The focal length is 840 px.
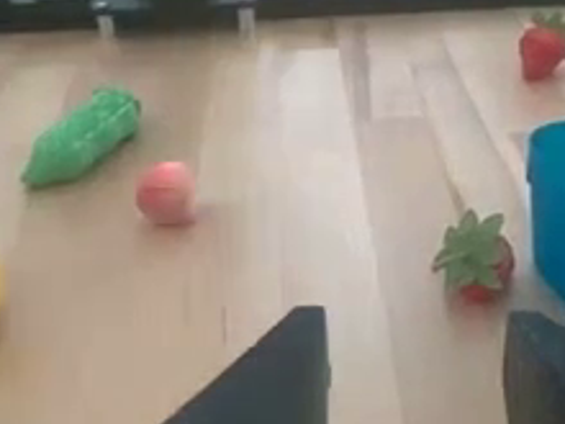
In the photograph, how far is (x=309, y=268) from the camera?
0.416 meters

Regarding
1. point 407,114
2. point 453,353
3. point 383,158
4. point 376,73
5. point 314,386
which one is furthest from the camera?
point 376,73

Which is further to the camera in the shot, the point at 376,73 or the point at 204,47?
the point at 204,47

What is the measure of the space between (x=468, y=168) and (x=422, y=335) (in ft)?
0.458

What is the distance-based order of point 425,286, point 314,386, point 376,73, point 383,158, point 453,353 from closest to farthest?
1. point 314,386
2. point 453,353
3. point 425,286
4. point 383,158
5. point 376,73

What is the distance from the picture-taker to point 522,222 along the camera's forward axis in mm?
433

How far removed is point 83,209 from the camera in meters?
0.469

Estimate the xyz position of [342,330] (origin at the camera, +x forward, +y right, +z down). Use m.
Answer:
(0.378, 0.028, 0.054)

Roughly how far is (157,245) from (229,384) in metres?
0.359

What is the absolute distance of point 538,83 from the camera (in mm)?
556

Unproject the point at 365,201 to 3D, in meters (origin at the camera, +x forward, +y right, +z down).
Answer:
(0.458, 0.047, -0.006)

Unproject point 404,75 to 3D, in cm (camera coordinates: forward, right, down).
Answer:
(57.5, 8.5, -9.4)

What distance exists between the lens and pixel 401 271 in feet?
1.343

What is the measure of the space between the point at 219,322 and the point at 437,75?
0.270m

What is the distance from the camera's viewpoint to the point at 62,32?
668mm

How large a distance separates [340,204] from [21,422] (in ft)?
0.651

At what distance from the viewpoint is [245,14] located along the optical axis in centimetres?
64.6

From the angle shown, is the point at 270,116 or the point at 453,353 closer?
the point at 453,353

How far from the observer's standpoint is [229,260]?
0.423 meters

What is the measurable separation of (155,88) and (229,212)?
160mm

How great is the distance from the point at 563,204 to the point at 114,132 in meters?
0.269

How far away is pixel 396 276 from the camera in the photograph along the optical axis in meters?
0.406

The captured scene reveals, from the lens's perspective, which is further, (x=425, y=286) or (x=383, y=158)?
(x=383, y=158)
